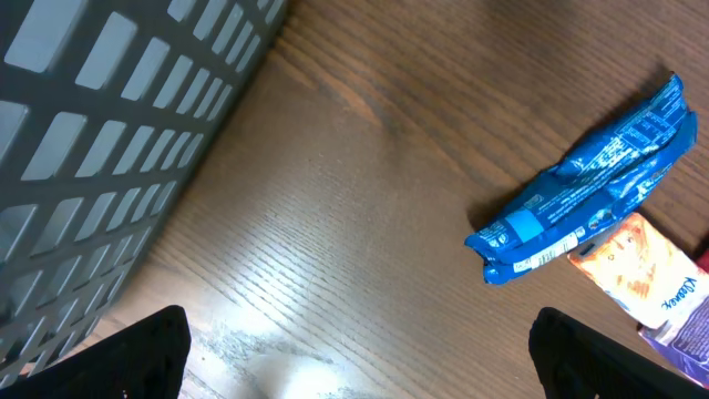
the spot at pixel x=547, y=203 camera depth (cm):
25.5
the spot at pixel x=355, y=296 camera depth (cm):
29.1
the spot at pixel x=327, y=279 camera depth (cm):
29.0
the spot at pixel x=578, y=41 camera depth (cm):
27.0
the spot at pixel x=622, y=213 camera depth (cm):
25.1
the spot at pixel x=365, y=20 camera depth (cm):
27.5
